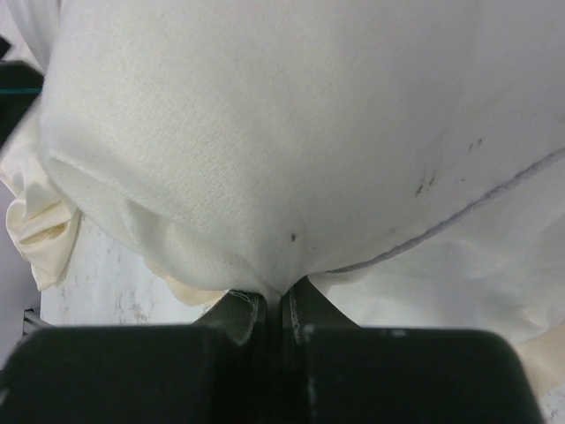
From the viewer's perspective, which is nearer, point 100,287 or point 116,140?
point 116,140

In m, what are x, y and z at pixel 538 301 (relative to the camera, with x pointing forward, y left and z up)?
(0.205, -0.154, -0.053)

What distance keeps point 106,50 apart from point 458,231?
0.710ft

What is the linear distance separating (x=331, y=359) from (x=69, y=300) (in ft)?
2.20

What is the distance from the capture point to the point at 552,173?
200 mm

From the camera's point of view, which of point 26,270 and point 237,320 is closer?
point 237,320

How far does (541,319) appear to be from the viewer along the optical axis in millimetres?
204

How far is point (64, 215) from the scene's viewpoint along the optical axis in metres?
0.54

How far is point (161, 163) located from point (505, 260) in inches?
8.37

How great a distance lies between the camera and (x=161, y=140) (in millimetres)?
102

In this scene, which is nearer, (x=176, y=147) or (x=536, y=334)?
(x=176, y=147)

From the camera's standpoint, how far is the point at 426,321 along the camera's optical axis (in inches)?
9.46

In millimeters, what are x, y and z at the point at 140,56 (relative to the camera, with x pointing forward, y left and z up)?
(103, 42, 47)

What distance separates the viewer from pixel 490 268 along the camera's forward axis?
218 mm

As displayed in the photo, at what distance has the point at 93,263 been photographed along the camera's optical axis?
53.6 centimetres

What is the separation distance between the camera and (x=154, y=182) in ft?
0.33

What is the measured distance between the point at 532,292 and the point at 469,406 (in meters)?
0.23

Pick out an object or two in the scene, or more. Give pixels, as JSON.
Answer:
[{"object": "pillow", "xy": [266, 132]}]
